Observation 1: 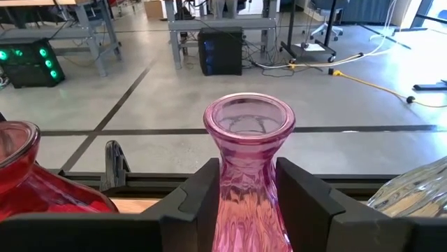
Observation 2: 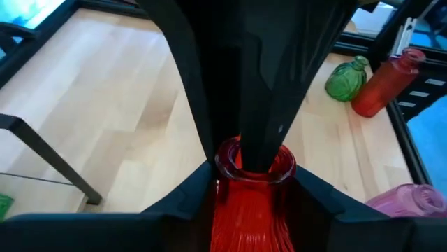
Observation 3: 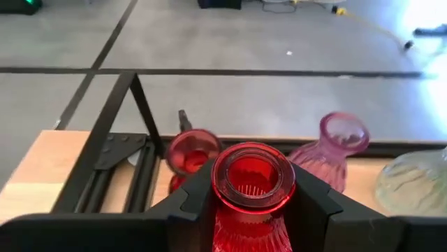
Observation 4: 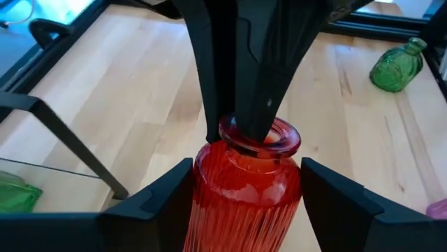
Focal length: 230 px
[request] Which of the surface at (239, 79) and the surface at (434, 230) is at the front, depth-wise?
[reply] the surface at (434, 230)
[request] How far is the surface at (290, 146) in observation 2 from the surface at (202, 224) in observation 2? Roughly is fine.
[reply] 0.3 m
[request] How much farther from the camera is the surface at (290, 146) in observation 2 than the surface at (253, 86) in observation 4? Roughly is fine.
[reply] 0.3 m
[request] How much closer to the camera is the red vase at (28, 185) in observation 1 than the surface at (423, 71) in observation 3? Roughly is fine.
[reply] 1.6 m
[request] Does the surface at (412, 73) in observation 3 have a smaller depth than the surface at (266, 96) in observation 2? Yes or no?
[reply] no
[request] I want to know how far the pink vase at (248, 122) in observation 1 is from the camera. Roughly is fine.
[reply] 0.1 m
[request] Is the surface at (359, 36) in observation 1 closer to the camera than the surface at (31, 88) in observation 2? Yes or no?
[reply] no
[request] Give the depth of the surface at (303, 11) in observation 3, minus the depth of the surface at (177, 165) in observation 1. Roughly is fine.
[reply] 0.9 m
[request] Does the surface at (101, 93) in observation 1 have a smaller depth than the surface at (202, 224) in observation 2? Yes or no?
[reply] no
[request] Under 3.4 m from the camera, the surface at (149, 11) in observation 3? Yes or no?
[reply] yes
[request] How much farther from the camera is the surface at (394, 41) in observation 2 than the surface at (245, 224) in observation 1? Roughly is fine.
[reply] 0.4 m
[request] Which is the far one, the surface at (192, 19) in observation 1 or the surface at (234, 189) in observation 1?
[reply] the surface at (192, 19) in observation 1
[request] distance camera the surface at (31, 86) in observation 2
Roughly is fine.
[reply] 0.4 m
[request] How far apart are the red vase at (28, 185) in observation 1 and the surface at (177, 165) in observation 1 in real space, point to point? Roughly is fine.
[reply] 1.3 m
